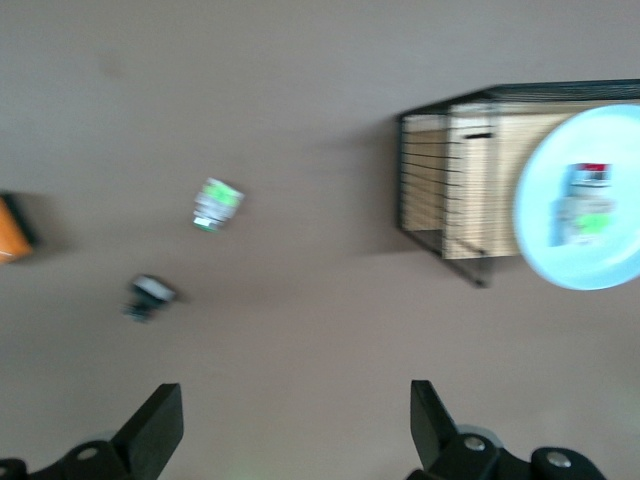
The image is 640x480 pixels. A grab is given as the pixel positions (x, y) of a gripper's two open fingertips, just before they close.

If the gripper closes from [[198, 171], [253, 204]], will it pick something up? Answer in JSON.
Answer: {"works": true}

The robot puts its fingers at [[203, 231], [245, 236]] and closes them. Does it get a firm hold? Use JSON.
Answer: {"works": false, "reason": "slips"}

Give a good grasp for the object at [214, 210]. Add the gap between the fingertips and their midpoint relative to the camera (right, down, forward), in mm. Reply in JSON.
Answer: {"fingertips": [[197, 193], [235, 216]], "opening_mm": 57, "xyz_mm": [-140, -52, 512]}

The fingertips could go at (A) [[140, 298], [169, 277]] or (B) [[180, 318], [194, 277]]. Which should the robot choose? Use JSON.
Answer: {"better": "A", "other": "misses"}

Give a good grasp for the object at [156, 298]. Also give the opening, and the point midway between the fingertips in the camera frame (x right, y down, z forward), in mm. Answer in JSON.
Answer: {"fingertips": [[135, 274], [174, 302]], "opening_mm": 64, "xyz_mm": [-231, 62, 532]}

